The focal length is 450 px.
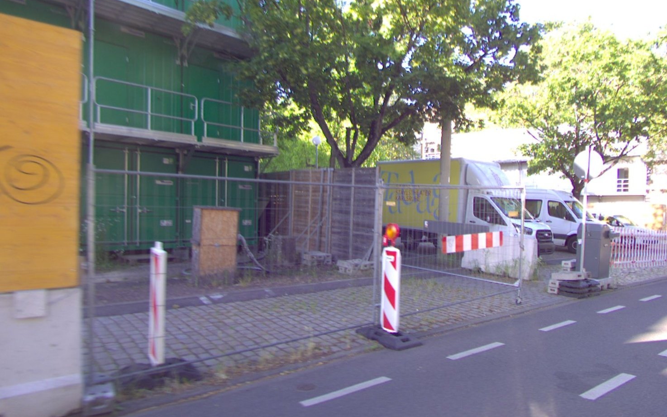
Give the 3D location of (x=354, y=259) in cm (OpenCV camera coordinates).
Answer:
(53, 120, 1107)

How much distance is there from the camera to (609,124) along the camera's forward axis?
1660 cm

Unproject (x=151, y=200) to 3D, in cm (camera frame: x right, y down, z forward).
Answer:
(-470, -20, 1182)

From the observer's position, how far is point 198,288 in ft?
27.4

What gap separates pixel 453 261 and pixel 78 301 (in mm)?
9248

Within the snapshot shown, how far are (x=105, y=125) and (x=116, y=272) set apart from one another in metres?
3.06

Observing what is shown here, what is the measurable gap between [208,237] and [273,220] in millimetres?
6259

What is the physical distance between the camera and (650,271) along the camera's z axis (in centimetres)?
1266

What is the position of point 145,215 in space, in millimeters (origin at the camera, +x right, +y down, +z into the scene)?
(-4809, 181, 11695)

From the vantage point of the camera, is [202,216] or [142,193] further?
[142,193]

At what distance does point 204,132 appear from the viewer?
501 inches

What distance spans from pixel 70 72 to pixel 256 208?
33.3ft

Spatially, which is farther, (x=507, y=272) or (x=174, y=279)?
(x=507, y=272)

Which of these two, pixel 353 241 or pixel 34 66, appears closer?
pixel 34 66

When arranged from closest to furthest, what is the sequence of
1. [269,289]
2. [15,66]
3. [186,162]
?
[15,66] < [269,289] < [186,162]

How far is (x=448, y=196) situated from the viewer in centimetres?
1277

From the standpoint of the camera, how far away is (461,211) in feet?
49.4

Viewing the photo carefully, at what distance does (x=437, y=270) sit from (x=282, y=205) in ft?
18.0

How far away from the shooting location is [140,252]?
1301 centimetres

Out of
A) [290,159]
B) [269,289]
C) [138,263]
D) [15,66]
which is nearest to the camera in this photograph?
[15,66]

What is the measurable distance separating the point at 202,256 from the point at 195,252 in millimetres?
227

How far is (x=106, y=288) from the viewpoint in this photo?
8015 mm

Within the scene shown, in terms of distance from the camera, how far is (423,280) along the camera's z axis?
9943 millimetres
